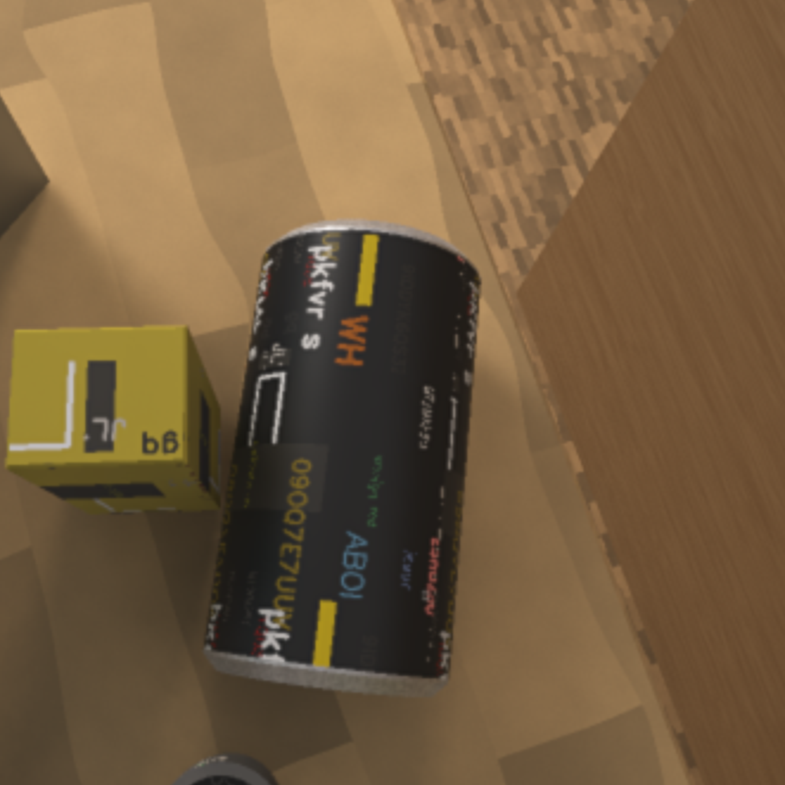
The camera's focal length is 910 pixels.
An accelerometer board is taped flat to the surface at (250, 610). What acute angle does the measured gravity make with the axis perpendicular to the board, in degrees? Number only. 39
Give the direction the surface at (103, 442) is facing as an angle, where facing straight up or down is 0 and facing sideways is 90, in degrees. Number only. 0
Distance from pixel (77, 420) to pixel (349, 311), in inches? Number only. 2.9
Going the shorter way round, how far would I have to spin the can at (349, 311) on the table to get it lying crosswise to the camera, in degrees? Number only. 84
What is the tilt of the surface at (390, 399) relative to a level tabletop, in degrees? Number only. 14
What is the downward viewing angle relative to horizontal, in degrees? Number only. 74
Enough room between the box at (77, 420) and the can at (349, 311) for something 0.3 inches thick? Nope.
